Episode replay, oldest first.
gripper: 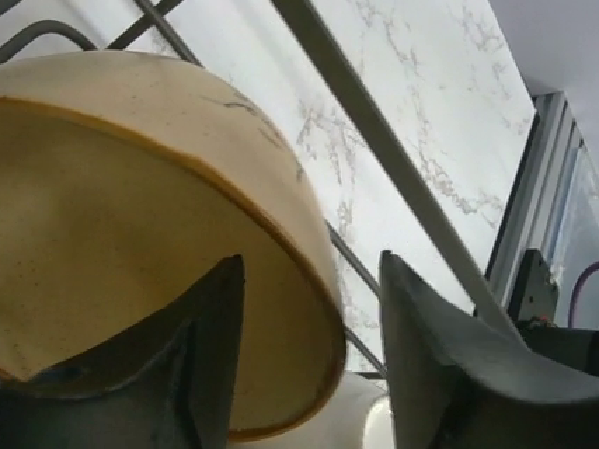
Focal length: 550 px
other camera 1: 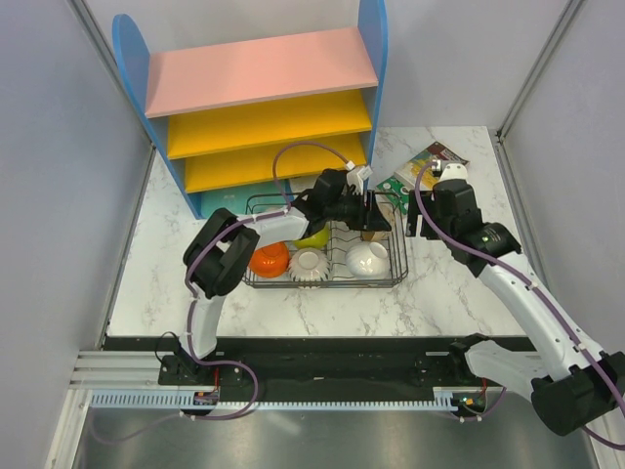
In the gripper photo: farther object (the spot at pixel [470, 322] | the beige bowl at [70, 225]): beige bowl at [70, 225]
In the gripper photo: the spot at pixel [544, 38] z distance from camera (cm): 55.4
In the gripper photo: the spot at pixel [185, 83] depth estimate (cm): 11.1
